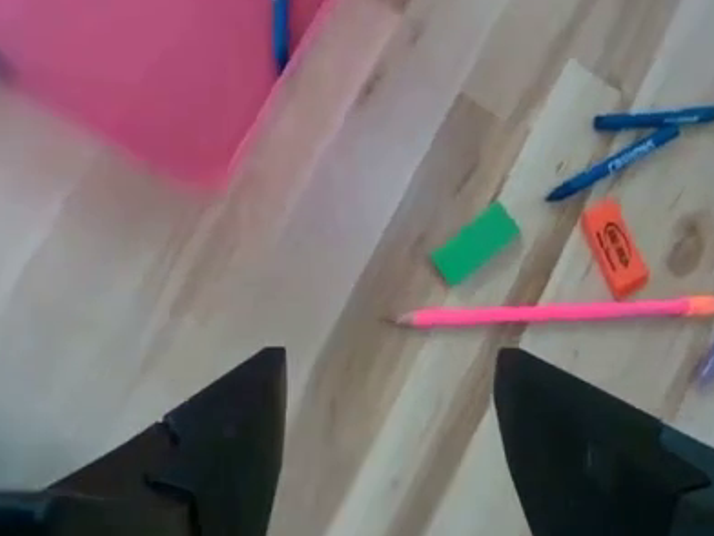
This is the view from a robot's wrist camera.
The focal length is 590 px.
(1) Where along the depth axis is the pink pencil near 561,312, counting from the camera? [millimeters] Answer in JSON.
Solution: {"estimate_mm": 300}
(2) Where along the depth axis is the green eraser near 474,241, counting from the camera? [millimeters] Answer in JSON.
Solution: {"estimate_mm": 296}
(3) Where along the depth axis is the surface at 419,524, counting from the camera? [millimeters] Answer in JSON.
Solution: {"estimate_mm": 281}
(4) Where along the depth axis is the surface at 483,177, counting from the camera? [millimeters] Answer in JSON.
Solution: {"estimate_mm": 302}
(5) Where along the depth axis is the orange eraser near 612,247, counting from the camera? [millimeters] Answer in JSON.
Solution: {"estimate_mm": 308}
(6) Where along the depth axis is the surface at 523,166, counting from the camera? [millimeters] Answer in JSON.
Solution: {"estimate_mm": 307}
